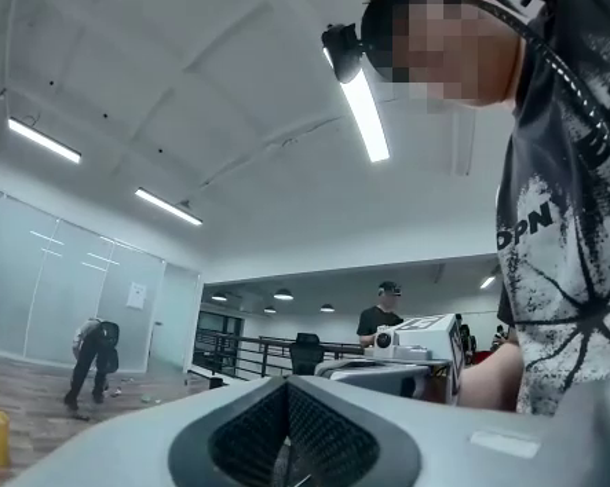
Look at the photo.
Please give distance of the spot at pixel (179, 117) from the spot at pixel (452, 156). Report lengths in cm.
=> 358.0 centimeters
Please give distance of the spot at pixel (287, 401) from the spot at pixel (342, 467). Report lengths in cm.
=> 4.5 centimeters
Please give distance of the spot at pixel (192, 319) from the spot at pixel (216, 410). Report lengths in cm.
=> 449.1 centimeters
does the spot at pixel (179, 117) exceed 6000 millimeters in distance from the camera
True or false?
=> False
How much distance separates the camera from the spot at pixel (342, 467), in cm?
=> 5.4 centimeters
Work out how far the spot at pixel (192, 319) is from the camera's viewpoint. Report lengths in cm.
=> 365.2 centimeters
